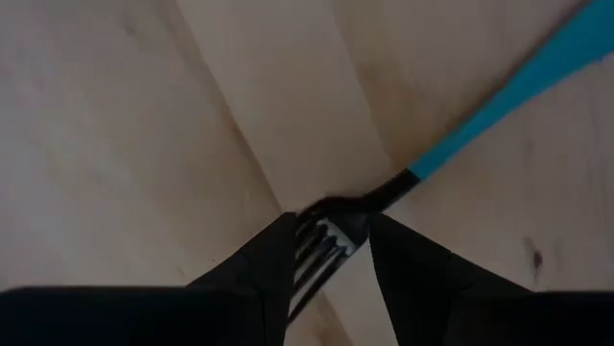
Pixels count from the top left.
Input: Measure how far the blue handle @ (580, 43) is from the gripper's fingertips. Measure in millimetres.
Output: 113 millimetres.
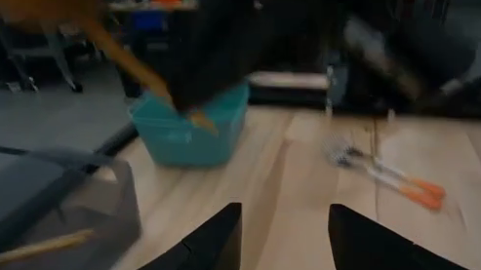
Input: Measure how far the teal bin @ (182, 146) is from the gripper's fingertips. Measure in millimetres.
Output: 338 millimetres.
